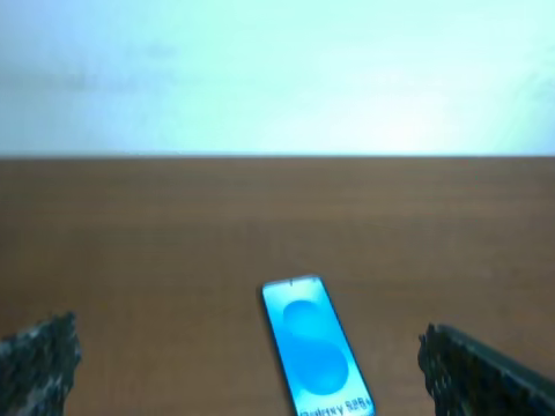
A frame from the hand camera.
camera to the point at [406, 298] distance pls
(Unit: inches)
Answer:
17.7 in
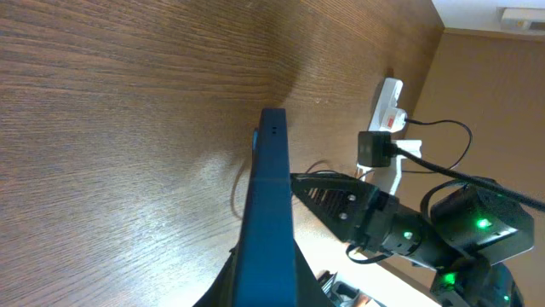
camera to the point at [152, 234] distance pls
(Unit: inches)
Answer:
9.8 in
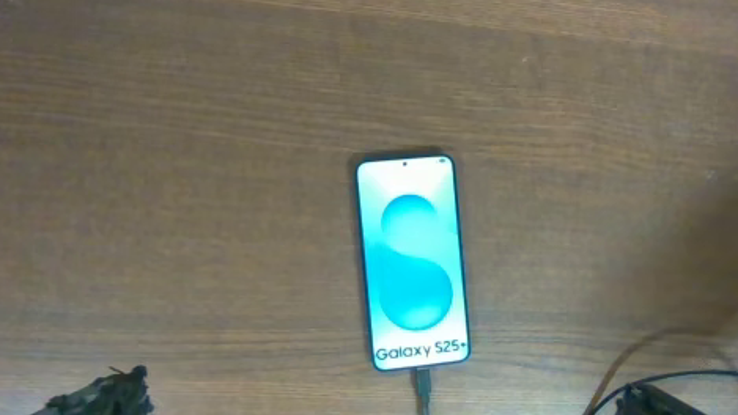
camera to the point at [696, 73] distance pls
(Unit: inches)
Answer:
16.4 in
